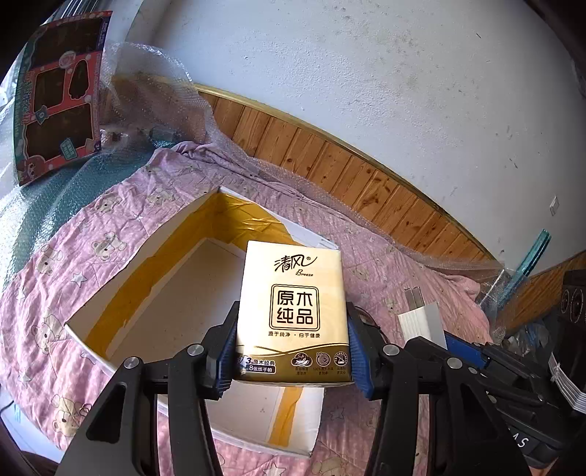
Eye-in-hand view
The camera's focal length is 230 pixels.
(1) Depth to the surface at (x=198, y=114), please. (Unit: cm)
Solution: It's 54.7 centimeters away.
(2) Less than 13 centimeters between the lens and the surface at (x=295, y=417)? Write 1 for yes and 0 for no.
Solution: 0
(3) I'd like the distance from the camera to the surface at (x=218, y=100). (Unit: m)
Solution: Estimated at 0.571 meters.
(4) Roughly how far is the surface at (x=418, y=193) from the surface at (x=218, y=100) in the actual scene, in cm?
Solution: That's roughly 73.2 centimeters.
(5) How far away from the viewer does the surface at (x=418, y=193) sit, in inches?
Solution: Roughly 26.7 inches.
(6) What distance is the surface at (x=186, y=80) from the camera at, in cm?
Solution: Estimated at 44.5 centimeters.
